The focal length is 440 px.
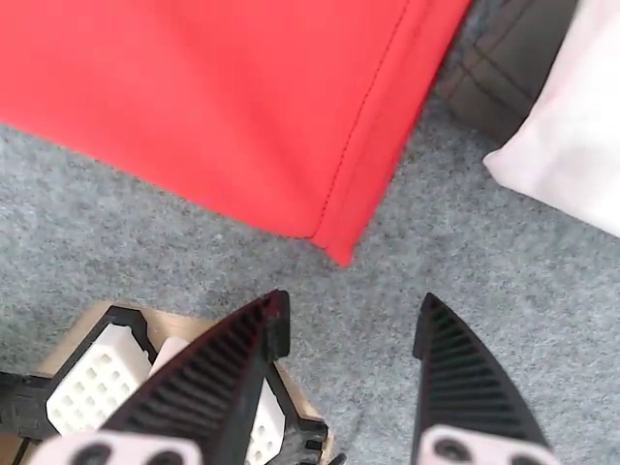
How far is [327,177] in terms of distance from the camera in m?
0.16

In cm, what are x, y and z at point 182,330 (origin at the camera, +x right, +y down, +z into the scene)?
(-6.3, 4.6, 20.4)

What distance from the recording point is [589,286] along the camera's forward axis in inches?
7.23

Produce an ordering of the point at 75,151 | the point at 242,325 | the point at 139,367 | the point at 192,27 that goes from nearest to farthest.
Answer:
the point at 242,325 < the point at 192,27 < the point at 75,151 < the point at 139,367

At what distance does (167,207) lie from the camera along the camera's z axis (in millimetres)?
175

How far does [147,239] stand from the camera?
0.18 m

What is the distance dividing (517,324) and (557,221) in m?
0.05

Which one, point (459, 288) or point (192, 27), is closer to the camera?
point (192, 27)

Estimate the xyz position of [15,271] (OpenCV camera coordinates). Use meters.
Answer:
(-0.131, 0.017, 0.190)

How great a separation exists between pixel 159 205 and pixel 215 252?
2.9 cm

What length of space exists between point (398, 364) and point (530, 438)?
5.01 inches

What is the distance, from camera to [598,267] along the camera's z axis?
0.591 feet

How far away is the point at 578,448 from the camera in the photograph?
0.22 meters

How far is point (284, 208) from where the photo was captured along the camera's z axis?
16.6cm

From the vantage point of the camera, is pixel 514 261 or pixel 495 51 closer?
pixel 495 51

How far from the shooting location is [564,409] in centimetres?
21.2

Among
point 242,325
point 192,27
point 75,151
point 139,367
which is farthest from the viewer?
point 139,367

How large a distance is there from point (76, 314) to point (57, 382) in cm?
3.9

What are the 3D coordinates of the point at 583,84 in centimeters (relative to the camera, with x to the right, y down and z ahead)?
(6.7, -3.8, 11.1)

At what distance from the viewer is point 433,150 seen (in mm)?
162

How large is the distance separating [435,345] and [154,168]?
0.12 m

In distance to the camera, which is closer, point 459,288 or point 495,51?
point 495,51

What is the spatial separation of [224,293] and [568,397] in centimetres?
17.0
